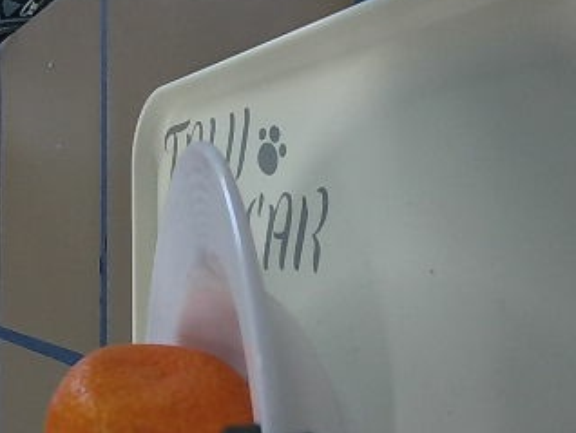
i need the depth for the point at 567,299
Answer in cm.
about 21.7 centimetres

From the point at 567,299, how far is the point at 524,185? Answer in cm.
about 3.2 centimetres

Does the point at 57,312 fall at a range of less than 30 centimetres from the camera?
no

